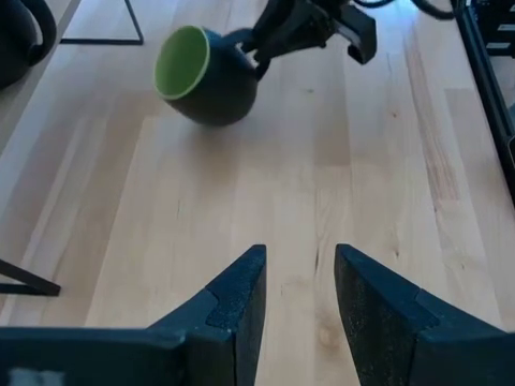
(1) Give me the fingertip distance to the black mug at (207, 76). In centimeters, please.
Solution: 28.8 centimeters
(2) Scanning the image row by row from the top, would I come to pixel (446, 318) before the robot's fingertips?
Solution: no
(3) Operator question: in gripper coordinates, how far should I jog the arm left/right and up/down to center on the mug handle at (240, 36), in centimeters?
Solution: left by 3.9 centimeters; up by 9.0 centimeters
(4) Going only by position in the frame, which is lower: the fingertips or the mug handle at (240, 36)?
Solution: the fingertips
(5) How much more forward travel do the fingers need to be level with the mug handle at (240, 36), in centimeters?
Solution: 31.3 centimeters
